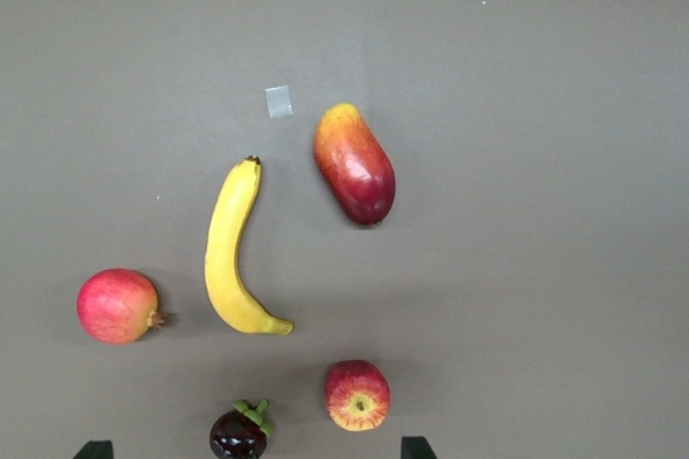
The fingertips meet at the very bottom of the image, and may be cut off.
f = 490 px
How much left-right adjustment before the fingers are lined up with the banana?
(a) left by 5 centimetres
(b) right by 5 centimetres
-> a
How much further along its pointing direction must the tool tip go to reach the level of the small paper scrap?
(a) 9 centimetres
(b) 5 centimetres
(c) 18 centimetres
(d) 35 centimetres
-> d
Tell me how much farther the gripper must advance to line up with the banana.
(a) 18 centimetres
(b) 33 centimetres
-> b
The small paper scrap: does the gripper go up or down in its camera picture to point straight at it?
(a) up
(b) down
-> a
